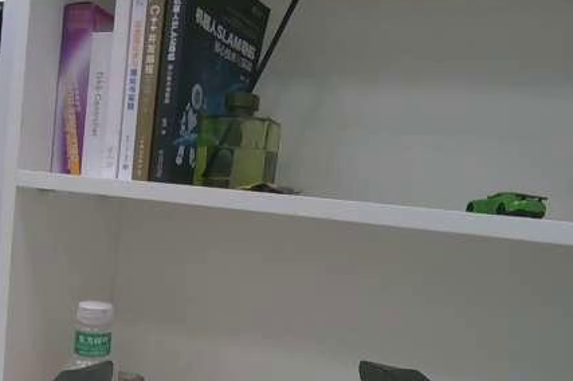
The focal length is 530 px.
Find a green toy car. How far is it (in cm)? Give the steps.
Pixel: (507, 205)
Edge pixels: (470, 200), (547, 207)
Apparent size = sqrt((547 - 470)**2 + (207 - 200)**2) = 77 px
Physical size ~ 7.1 cm
Distance = focal length * physical size / apparent size = 530 * 7.1 / 77 = 48.9 cm
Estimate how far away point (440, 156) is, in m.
0.656
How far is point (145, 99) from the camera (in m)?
0.588
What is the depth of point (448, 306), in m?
0.664
